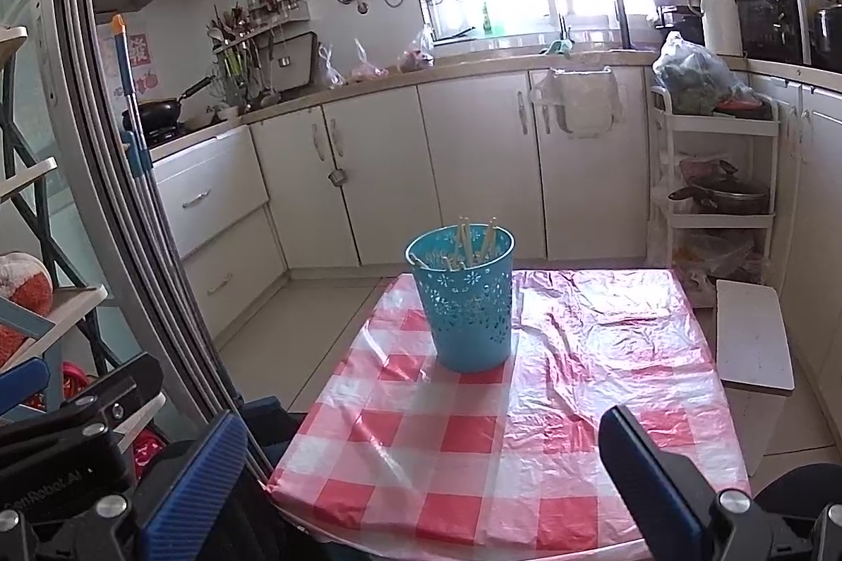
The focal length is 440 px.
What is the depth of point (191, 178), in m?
1.266
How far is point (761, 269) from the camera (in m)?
1.028
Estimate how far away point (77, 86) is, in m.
0.380
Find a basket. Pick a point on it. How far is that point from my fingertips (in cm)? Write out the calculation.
Where the fingertips would meet: pixel (426, 411), depth ≈ 12.9 cm
Basket: pixel (468, 305), depth ≈ 48.6 cm
Ahead = object depth - fingertip depth = 48.6 - 12.9 = 35.7 cm
Right of the fingertips ≈ 4.9 cm
Down from the fingertips ≈ -2.1 cm
Straight-line distance = √(ahead² + right² + down²) = √(35.7² + 4.9² + (-2.1)²) = 36.1 cm
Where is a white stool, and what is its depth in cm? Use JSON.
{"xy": [754, 363], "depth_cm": 62.6}
